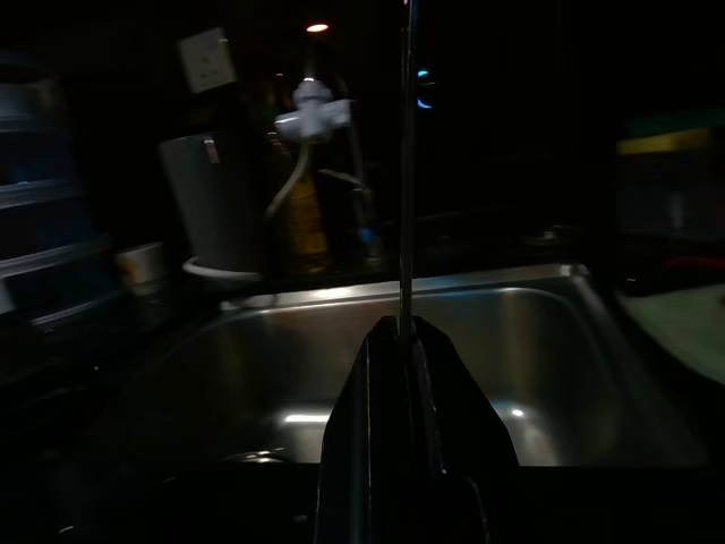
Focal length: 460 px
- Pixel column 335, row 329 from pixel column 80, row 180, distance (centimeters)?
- 49 centimeters
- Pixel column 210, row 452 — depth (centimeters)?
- 60 centimeters
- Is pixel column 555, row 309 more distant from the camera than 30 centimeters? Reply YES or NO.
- YES
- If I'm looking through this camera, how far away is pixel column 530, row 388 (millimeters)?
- 545 millimeters
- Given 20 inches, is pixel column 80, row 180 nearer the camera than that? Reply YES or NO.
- NO
